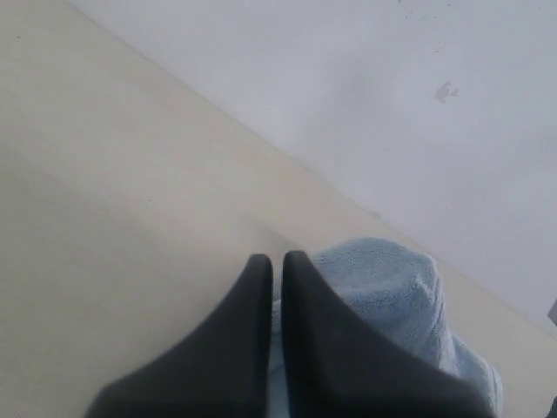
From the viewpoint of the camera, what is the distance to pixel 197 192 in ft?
1.572

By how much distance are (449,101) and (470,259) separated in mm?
328

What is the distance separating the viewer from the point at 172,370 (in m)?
0.061

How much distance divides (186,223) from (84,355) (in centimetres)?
17.3

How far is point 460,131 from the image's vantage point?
0.683 metres

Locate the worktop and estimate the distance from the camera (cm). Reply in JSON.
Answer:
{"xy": [114, 200], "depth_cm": 38.7}

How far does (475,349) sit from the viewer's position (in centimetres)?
63.3

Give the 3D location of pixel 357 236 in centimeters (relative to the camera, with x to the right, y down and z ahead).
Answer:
(12.5, 7.3, 66.7)

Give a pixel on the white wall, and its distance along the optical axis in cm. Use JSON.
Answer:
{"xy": [348, 87], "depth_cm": 65.3}

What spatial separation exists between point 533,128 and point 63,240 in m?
0.672

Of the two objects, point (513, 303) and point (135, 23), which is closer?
point (135, 23)

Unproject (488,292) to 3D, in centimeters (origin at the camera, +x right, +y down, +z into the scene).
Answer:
(41.8, 20.2, 85.5)

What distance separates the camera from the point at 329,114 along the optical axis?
26.68 inches

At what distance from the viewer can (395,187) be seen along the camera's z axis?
74.5 centimetres

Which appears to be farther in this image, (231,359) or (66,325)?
(66,325)

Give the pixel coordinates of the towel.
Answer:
(392, 288)

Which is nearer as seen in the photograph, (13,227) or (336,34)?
(13,227)

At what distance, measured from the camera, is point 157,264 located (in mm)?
364

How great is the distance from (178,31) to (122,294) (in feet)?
1.411

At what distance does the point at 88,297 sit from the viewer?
0.302 meters
